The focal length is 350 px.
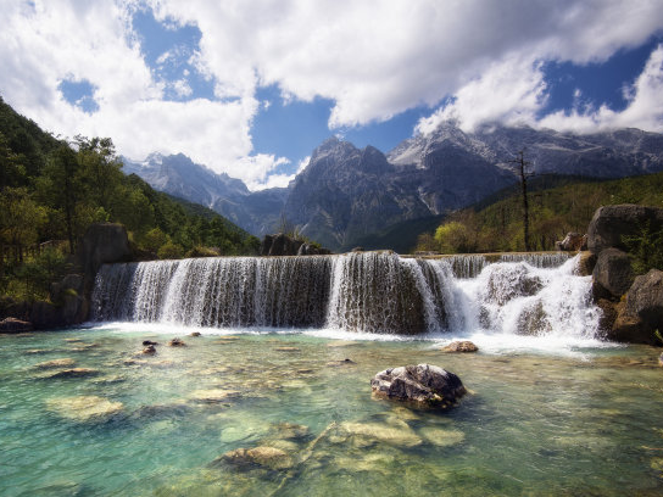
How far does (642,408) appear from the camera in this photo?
654cm

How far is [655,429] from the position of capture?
5.64m

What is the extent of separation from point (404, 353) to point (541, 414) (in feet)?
18.7

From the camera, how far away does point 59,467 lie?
462cm

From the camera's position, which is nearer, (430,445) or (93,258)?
(430,445)

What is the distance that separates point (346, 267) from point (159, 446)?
1448 centimetres

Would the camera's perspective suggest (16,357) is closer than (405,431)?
No

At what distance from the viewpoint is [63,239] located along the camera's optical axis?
108 ft

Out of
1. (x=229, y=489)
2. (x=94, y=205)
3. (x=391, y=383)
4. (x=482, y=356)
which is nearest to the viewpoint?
(x=229, y=489)

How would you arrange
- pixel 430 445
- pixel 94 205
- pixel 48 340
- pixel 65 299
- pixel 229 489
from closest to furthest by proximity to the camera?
pixel 229 489, pixel 430 445, pixel 48 340, pixel 65 299, pixel 94 205

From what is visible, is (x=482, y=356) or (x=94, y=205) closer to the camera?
(x=482, y=356)

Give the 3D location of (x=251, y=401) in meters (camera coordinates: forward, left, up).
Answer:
(6.98, 1.59, -3.03)

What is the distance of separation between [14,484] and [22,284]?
23644 millimetres

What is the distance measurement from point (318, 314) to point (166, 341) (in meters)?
7.98

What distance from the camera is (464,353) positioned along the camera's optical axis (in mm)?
11825

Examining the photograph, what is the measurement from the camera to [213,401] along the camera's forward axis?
701 centimetres

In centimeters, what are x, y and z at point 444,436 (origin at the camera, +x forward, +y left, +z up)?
(538, -168, -283)

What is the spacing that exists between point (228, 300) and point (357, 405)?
617 inches

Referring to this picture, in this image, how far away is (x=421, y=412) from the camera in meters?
6.31

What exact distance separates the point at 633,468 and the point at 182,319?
2101cm

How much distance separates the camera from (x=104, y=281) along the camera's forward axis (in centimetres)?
2486

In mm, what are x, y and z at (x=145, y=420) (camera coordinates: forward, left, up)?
(6137, 3277, -3037)

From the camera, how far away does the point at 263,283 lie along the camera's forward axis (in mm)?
20786
